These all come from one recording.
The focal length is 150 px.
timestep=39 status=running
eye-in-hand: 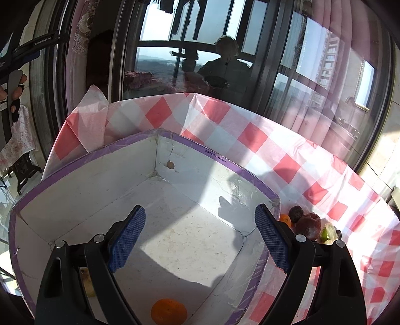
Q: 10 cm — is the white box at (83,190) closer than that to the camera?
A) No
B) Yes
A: A)
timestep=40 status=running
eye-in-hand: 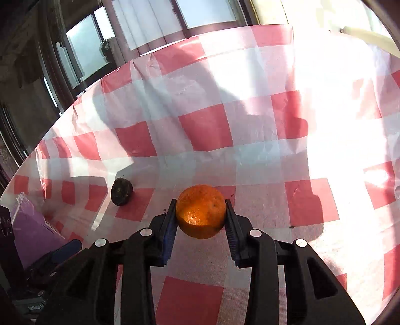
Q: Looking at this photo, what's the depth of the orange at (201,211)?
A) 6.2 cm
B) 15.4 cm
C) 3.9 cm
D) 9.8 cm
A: D)
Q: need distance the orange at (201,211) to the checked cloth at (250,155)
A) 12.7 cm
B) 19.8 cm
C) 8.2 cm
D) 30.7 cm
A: A)
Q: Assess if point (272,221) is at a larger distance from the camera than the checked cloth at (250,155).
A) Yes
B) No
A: B)
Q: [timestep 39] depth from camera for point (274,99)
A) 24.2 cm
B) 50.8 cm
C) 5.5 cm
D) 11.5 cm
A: B)
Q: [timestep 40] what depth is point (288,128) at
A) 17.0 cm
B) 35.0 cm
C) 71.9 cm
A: A)
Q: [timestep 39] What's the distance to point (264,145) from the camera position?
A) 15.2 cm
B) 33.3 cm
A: B)
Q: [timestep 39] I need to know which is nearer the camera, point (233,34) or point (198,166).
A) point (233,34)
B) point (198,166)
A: B)
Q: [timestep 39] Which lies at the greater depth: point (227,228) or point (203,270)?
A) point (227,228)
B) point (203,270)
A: A)
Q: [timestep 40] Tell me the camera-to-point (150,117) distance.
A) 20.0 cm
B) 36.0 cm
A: A)
